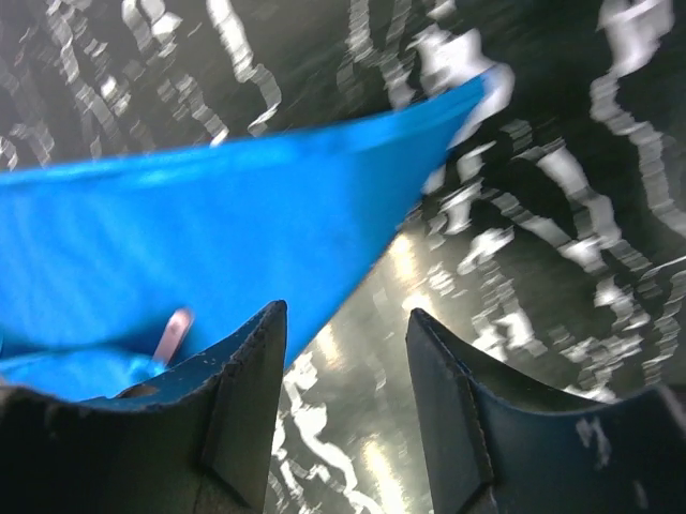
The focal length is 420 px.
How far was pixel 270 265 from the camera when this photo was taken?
0.22 metres

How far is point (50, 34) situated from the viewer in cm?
23.6

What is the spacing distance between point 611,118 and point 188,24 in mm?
182

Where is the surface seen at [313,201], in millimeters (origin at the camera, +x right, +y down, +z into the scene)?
(-16, -28, 194)

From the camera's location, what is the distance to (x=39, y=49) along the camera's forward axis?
0.24 m

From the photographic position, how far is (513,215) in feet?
0.53

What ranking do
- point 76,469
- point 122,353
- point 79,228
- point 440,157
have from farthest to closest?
point 122,353 → point 79,228 → point 440,157 → point 76,469

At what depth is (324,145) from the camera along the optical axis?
0.595ft

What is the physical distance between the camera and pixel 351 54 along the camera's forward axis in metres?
0.17

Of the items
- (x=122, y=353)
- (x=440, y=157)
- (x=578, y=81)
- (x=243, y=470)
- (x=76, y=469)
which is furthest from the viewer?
(x=122, y=353)

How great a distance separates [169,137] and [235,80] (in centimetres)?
5.5

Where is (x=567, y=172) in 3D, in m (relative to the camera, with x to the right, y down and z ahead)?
(0.078, -0.031, 0.147)

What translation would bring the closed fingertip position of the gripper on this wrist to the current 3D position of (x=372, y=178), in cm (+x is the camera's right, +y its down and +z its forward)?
(1.2, -5.5, 3.0)

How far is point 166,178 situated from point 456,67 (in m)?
0.16

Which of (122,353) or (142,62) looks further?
(122,353)

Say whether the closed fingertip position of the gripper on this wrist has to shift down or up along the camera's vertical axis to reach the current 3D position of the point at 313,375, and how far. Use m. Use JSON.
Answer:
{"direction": "down", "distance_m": 0.045}

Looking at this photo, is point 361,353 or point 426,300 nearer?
point 426,300

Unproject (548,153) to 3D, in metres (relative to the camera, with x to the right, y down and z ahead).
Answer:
(0.071, -0.038, 0.148)

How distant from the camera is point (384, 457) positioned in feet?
0.78

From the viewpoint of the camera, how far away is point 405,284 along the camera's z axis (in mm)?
192

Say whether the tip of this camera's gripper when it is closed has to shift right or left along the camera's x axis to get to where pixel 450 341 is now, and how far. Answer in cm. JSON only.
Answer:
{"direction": "right", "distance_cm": 2.8}

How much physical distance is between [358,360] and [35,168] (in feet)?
0.85

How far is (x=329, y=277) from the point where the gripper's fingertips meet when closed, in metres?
0.06

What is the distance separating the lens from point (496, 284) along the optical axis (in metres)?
0.17

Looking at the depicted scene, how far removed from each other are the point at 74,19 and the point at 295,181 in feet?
0.52

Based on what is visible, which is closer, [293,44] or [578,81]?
[578,81]

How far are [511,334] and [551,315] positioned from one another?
18mm
